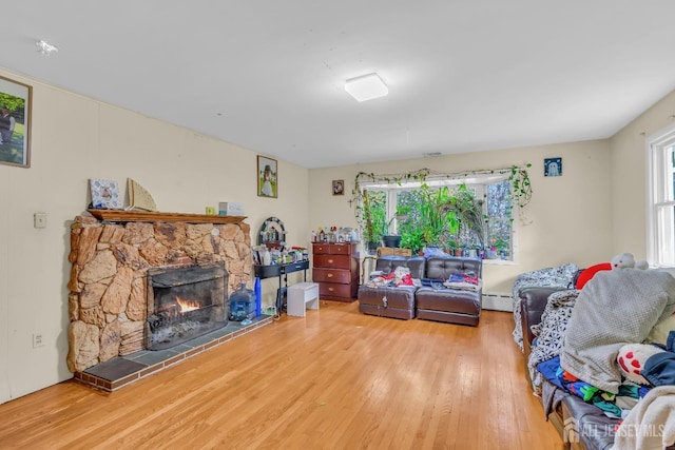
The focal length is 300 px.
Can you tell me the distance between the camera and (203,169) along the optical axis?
3.80 meters

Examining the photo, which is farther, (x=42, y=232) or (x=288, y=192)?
(x=288, y=192)

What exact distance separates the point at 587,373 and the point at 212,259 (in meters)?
3.57

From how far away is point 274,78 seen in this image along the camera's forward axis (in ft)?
7.88

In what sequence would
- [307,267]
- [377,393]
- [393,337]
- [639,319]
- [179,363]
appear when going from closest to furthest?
1. [639,319]
2. [377,393]
3. [179,363]
4. [393,337]
5. [307,267]

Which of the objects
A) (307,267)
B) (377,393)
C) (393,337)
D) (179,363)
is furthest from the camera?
(307,267)

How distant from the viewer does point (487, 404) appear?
216 cm

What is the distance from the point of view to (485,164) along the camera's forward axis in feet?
15.2

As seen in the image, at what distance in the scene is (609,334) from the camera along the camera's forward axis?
5.22 ft

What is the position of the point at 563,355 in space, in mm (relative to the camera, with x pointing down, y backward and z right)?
(748, -1706, 1293)

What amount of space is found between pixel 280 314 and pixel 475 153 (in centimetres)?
391

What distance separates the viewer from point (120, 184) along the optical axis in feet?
9.67

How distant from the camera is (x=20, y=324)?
2281 mm

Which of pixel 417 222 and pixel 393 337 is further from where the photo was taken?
pixel 417 222

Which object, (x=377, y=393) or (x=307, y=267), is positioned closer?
(x=377, y=393)

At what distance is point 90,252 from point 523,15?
3.58 meters

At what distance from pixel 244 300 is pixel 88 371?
1.73m

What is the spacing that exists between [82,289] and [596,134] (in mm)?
5885

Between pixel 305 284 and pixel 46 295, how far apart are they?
3.04m

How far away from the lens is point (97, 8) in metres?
1.60

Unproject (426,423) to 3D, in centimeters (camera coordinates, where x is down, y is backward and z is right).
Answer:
(130, -196, 58)

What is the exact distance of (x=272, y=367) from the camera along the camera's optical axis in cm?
276

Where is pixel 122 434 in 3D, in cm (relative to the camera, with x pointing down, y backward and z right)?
(130, -185, -133)
